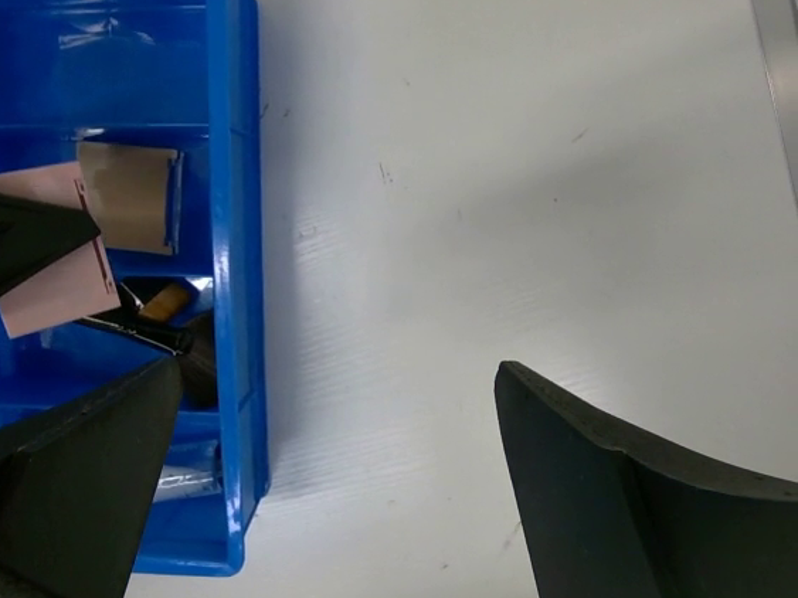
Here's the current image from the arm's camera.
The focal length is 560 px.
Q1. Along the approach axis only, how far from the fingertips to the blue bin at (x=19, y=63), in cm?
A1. Looks like 26.6 cm.

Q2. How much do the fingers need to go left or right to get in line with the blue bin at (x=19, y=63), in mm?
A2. 216 mm left, approximately.

